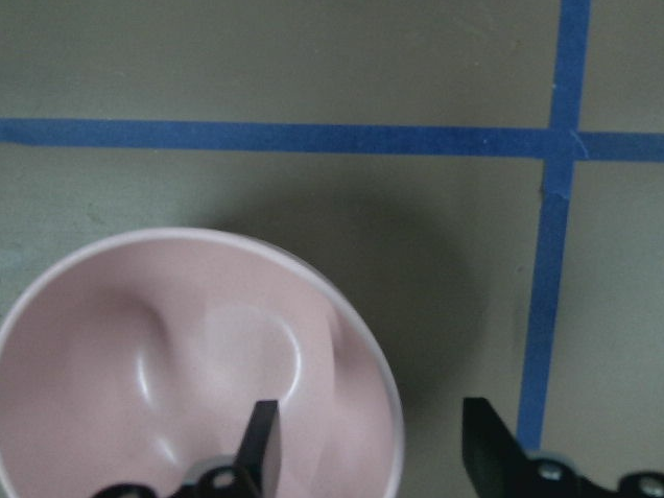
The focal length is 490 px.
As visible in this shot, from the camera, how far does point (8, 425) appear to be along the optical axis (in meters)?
0.14

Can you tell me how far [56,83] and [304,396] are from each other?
0.484 feet

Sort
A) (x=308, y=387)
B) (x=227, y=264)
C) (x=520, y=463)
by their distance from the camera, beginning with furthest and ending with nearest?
(x=308, y=387) → (x=227, y=264) → (x=520, y=463)

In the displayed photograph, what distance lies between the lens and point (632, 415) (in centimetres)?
18.7

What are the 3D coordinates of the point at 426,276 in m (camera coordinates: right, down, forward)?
(0.036, 0.010, 0.182)

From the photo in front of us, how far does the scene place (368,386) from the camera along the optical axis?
15.6 centimetres

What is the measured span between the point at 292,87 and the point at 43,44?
0.303 ft

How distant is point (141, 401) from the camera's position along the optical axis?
0.18 meters

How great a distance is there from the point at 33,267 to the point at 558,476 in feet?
0.63

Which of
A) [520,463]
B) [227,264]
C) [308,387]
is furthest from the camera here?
[308,387]

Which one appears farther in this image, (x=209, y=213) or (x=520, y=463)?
(x=209, y=213)

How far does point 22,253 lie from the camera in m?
0.19

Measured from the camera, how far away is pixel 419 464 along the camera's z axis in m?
0.20

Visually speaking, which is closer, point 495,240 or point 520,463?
point 520,463

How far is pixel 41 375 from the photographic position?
150mm

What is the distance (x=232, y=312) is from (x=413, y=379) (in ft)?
0.25

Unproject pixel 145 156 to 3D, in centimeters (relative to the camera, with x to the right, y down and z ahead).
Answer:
(-6.9, -3.5, 18.1)

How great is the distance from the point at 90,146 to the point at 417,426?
0.17m

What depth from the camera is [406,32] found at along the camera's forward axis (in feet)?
0.55

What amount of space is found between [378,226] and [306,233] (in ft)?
0.09

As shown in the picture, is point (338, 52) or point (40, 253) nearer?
point (338, 52)

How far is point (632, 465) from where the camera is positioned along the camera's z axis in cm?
19.1

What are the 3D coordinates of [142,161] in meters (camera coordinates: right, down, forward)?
(-0.071, -0.033, 0.181)
